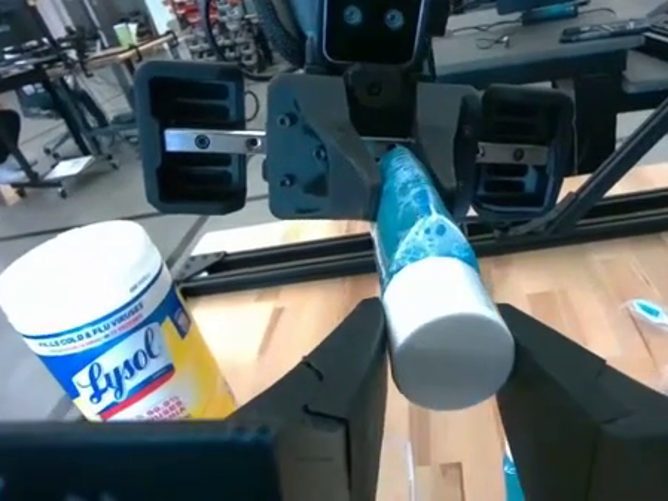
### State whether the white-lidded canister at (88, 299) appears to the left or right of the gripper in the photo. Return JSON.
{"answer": "left"}

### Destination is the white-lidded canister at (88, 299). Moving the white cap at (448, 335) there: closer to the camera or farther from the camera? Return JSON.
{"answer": "farther"}

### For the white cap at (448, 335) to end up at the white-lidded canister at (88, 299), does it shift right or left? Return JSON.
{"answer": "left"}

